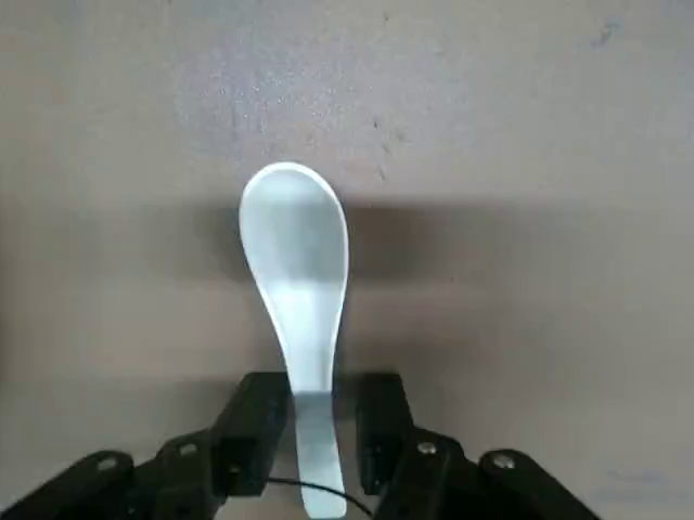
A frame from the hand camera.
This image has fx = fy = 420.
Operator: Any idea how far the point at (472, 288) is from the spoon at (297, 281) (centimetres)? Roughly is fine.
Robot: 6 cm.
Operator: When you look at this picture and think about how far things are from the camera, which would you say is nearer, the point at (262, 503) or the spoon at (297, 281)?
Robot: The spoon at (297, 281).
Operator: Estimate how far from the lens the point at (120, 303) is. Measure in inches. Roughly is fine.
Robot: 6 in.
